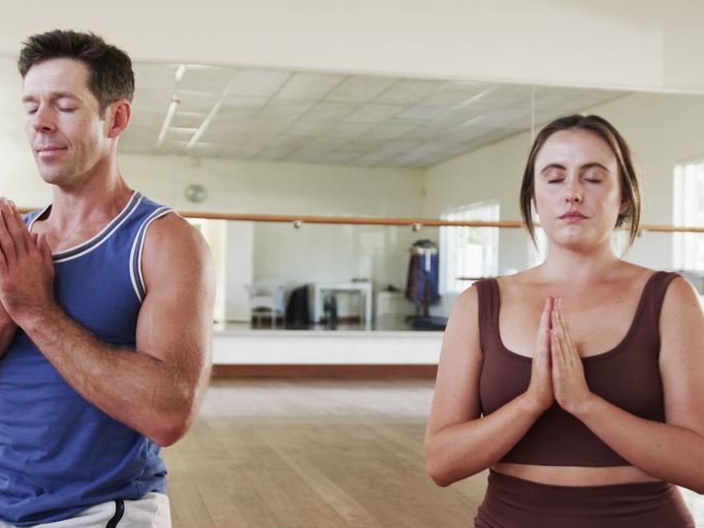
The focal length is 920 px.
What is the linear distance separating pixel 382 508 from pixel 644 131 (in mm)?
4585

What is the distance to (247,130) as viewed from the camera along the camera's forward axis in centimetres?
631

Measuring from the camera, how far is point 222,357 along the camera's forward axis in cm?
594

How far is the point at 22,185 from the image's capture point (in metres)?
5.62

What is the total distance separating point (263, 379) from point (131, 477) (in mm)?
4889

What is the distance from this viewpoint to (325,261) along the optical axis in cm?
617

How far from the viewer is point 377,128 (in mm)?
6393

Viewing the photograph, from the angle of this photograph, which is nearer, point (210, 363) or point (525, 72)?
point (210, 363)

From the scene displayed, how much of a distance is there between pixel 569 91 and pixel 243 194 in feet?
7.56

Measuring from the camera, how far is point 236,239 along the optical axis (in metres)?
6.07

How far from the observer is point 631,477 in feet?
3.81

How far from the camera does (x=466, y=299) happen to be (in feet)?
4.30

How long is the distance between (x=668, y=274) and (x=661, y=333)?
91 mm

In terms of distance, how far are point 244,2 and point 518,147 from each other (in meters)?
2.05

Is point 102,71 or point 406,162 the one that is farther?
point 406,162

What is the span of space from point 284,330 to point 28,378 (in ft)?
16.1

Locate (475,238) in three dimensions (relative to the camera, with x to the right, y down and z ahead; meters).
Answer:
(0.85, -0.18, 6.34)

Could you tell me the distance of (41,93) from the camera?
1136 millimetres

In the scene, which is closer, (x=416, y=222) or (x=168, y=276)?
(x=168, y=276)

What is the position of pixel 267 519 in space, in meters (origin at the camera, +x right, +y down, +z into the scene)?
(-0.23, 0.69, 2.52)

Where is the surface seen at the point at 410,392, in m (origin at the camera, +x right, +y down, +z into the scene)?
(0.35, 0.75, 5.41)

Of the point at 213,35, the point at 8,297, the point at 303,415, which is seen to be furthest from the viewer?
the point at 213,35

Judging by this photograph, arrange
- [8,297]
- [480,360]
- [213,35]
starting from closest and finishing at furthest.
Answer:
1. [8,297]
2. [480,360]
3. [213,35]
